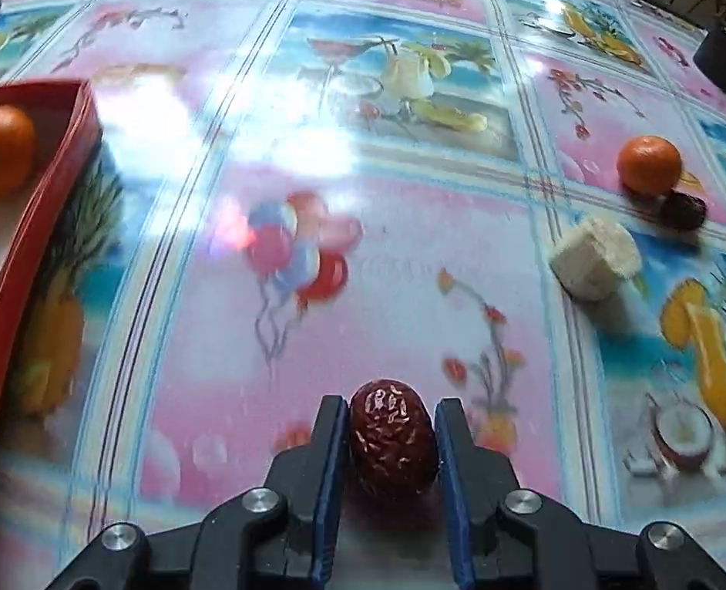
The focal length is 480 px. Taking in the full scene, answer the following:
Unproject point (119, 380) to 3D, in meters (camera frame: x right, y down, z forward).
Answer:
(-0.073, 0.025, 0.127)

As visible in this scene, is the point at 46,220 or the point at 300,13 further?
the point at 300,13

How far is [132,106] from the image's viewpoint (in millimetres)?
188

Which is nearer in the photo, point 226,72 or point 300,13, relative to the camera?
point 226,72

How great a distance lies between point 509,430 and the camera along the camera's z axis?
136 mm

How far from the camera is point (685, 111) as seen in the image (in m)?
0.27

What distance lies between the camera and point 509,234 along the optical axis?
0.18m

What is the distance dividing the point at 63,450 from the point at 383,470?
0.09 meters

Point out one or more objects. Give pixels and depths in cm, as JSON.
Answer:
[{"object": "red tray", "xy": [12, 291], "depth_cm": 11.1}, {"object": "wrinkled red date", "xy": [394, 443], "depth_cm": 10.8}, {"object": "dark date", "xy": [684, 210], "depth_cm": 18.7}, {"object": "pale chunk", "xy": [594, 258], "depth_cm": 15.3}]

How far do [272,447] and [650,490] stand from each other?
0.12 m

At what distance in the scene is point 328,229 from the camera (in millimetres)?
165

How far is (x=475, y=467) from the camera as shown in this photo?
9.0 centimetres

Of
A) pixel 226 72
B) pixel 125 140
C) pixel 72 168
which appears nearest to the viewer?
pixel 72 168

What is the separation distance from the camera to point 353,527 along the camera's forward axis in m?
0.12

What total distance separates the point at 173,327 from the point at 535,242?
13.5 centimetres

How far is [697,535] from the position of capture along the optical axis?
121 mm

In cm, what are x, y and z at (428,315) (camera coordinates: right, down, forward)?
(2.1, 0.7, 15.3)

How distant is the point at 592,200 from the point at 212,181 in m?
0.16
